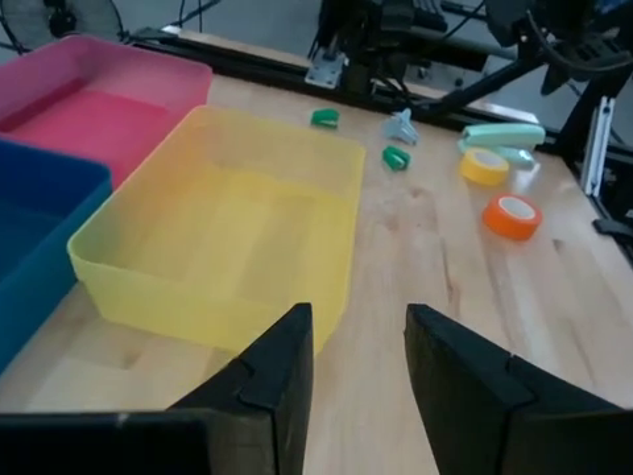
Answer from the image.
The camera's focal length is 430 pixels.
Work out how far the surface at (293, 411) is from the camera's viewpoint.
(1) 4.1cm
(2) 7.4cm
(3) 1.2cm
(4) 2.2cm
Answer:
(2) 7.4cm
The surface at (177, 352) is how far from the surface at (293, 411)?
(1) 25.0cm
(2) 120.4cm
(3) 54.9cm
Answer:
(1) 25.0cm
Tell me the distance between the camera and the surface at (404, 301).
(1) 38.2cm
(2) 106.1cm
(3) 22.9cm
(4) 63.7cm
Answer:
(1) 38.2cm
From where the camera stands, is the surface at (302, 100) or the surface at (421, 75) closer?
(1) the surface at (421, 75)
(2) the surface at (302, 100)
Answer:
(2) the surface at (302, 100)
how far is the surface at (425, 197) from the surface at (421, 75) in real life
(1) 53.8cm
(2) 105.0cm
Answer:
(1) 53.8cm
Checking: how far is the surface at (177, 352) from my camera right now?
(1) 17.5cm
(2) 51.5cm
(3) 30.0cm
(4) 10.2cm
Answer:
(3) 30.0cm
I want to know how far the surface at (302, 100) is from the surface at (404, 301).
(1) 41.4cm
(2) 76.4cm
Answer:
(1) 41.4cm
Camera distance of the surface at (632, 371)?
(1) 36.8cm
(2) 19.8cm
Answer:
(1) 36.8cm
